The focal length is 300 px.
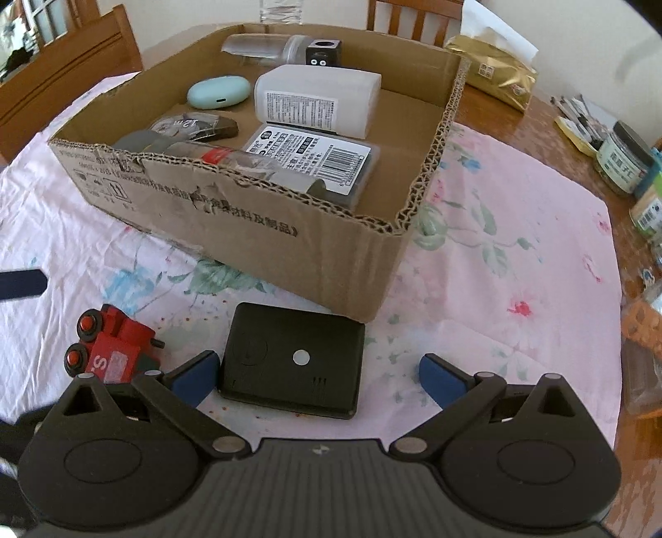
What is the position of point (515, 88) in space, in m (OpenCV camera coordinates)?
(0.248, -0.248, 0.273)

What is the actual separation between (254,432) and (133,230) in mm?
162

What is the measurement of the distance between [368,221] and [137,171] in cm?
11.0

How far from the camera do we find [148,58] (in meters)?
0.40

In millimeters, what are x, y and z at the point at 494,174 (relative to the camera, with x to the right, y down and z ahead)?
(149, -94, 223)

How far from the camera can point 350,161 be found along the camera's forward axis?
0.18 metres

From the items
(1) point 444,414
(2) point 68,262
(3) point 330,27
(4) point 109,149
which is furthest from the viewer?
(3) point 330,27

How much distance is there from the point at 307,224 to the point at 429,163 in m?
0.06

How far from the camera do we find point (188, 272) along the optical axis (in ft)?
0.57

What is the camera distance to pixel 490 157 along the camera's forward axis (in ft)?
0.77

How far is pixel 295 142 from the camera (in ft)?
0.61

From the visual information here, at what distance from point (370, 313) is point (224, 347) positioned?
78 mm

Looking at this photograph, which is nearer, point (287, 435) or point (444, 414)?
point (444, 414)

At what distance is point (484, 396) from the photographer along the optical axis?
7.4 centimetres

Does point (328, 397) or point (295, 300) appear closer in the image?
point (328, 397)

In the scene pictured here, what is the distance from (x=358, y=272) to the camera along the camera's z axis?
113mm

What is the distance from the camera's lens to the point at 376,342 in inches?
6.11

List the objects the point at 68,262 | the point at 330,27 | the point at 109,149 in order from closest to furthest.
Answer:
the point at 109,149 → the point at 68,262 → the point at 330,27

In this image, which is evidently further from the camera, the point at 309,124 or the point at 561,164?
the point at 561,164

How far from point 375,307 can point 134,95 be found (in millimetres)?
260

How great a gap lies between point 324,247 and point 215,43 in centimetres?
29.4

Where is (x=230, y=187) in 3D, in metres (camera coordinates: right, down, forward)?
(-0.032, -0.034, 0.103)

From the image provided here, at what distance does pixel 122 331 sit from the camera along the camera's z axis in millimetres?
131
